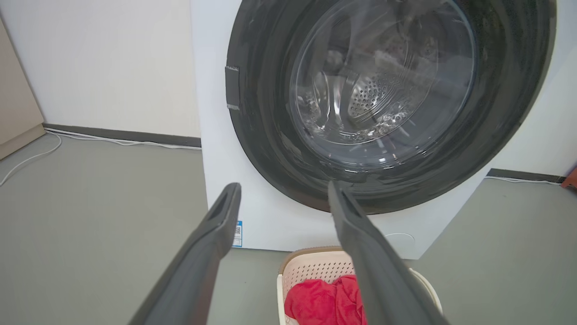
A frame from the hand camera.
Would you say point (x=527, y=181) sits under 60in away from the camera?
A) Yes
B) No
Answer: A
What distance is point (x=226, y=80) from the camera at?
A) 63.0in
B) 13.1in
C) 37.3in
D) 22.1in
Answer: B
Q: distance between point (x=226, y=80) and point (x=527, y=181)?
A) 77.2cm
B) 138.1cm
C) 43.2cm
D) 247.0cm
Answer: B
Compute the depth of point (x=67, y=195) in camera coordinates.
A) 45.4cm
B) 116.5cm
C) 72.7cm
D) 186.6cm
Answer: C
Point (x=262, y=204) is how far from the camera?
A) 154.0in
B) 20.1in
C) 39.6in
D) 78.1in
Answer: B
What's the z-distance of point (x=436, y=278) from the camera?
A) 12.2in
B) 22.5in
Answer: B
